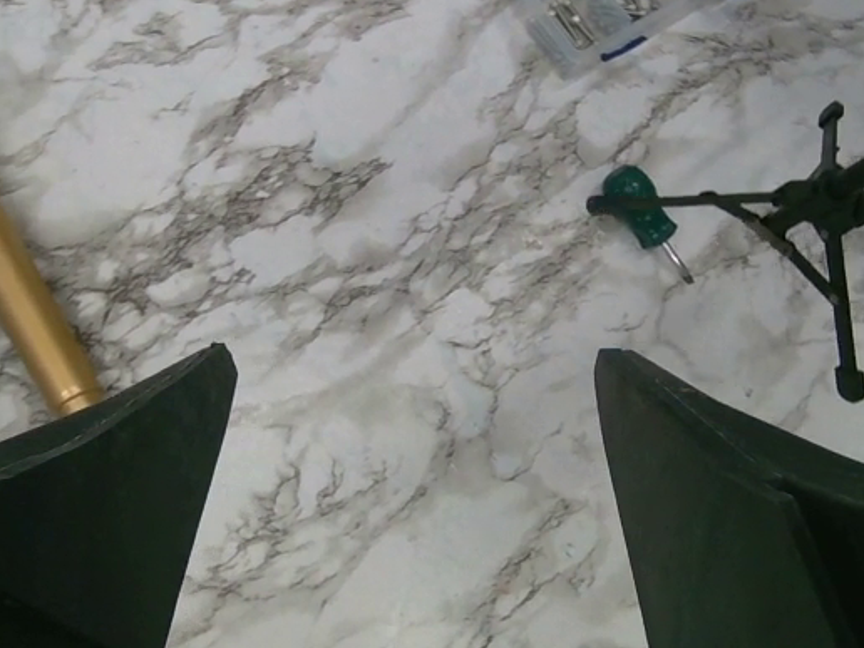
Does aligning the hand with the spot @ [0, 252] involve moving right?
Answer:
Nope.
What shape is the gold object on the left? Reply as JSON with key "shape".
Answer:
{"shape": "cylinder"}
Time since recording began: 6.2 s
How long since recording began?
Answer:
It has been 6.2 s since recording began.
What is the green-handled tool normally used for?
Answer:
Turning screws
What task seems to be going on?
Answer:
The gripper seems to be open above a marble-patterned surface, perhaps about to pick something up.
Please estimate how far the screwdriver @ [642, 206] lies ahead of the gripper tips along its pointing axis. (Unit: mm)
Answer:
249mm.
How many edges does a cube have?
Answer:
Twelve edges
